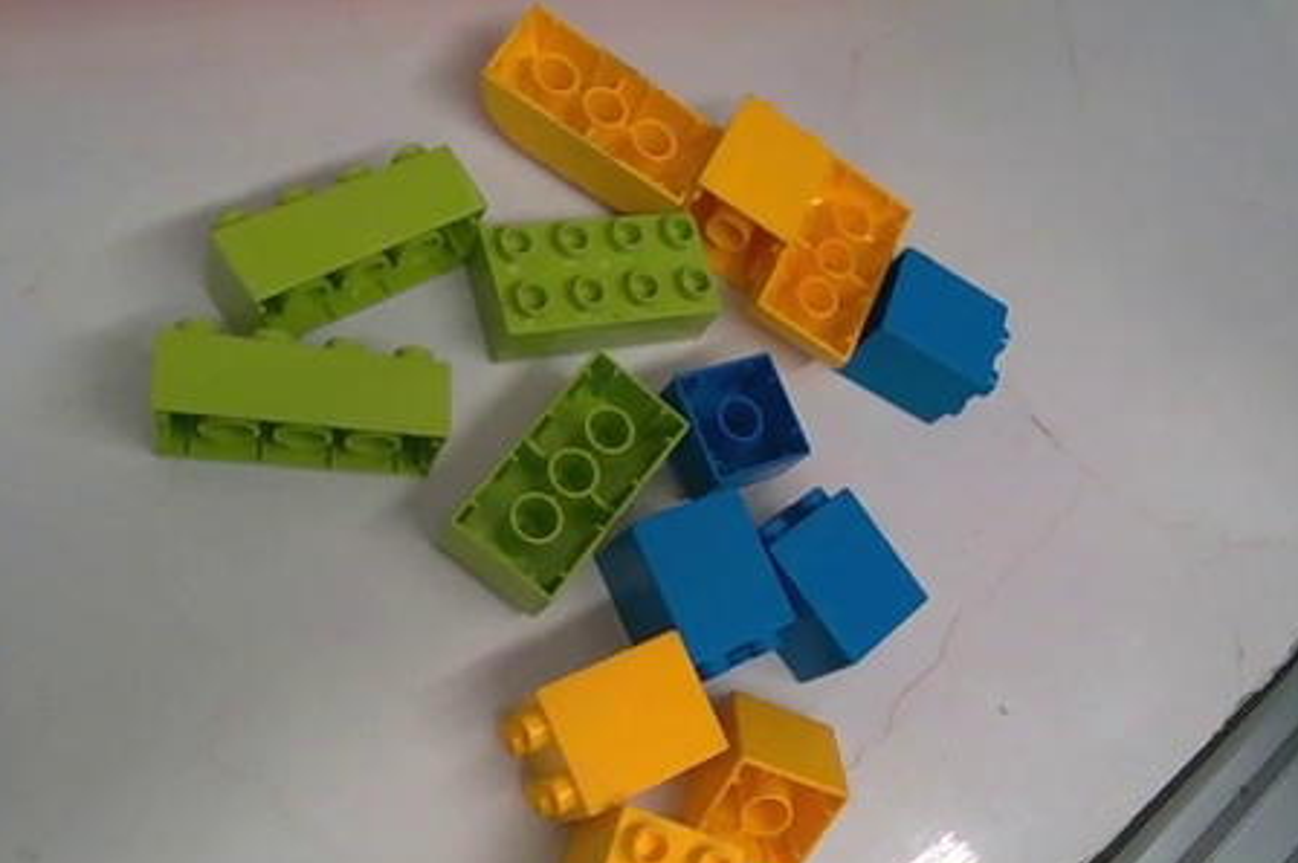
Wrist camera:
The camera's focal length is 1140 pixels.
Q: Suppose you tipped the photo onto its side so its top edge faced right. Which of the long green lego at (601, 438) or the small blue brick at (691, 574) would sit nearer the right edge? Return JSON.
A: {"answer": "the long green lego"}
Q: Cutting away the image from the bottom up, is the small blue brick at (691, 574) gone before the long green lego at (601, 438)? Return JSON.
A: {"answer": "yes"}
